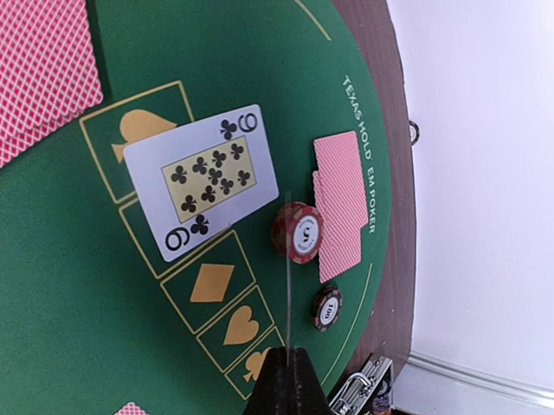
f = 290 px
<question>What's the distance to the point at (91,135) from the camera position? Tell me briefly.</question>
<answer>10.8 centimetres, roughly.</answer>
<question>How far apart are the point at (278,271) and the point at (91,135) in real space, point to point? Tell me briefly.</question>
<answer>Estimated: 15.0 centimetres.</answer>
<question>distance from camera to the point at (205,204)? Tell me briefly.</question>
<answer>Somewhere near 15.7 centimetres.</answer>
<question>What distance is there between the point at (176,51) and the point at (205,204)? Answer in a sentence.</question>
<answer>I get 8.4 centimetres.</answer>
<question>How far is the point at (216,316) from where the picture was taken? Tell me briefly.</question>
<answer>Around 17.1 centimetres.</answer>
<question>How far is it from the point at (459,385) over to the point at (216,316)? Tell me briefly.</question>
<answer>Straight line: 67.6 centimetres.</answer>
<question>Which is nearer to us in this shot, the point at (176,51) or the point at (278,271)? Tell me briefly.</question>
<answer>Should be the point at (176,51).</answer>
